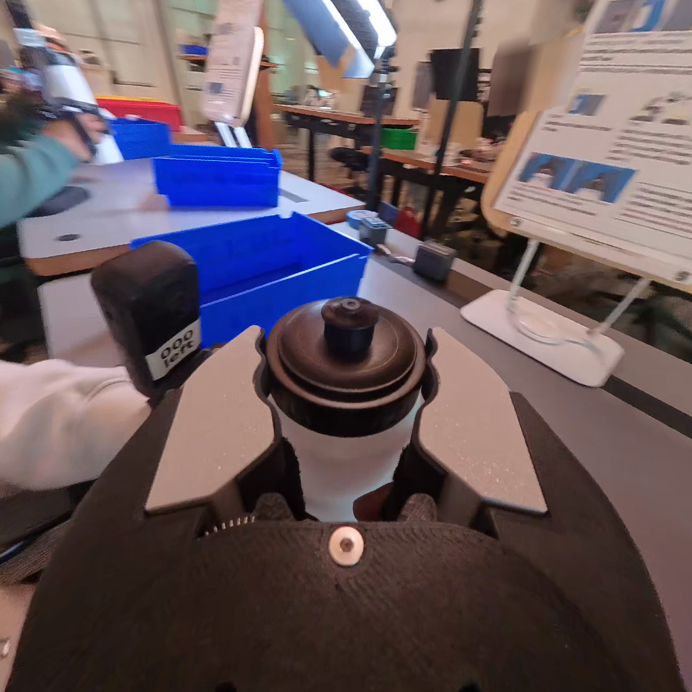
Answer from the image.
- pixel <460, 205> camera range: 280 cm
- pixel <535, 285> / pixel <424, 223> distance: 110 cm
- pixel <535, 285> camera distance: 215 cm
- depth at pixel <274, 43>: 485 cm
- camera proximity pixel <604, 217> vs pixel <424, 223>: pixel <604, 217>
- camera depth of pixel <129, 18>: 425 cm
